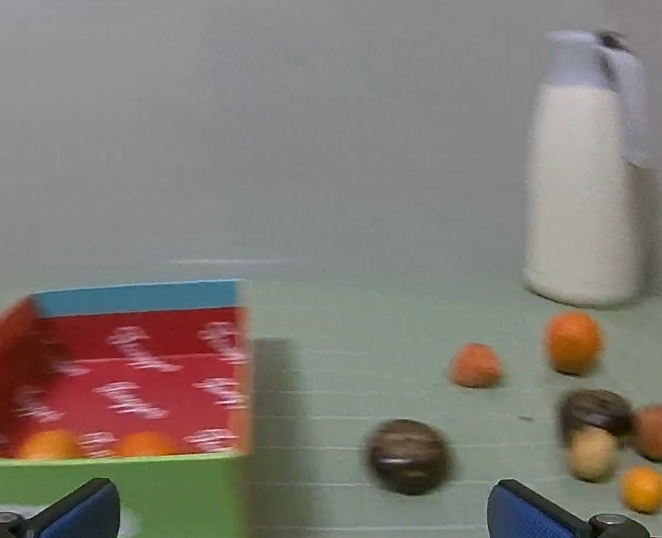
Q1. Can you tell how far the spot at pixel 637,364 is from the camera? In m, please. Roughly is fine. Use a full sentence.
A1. In this image, the depth of the spot at pixel 637,364 is roughly 0.39 metres.

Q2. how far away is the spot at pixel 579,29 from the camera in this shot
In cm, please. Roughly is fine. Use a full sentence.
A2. The camera is separated from the spot at pixel 579,29 by 58 centimetres.

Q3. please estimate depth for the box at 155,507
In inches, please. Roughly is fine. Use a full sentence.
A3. In this image, the depth of the box at 155,507 is roughly 7 inches.

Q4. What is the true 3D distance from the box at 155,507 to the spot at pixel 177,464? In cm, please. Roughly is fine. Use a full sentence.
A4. The segment joining the box at 155,507 and the spot at pixel 177,464 has a length of 2 centimetres.

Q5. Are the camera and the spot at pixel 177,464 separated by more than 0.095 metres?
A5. Yes

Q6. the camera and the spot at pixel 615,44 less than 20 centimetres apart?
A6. No

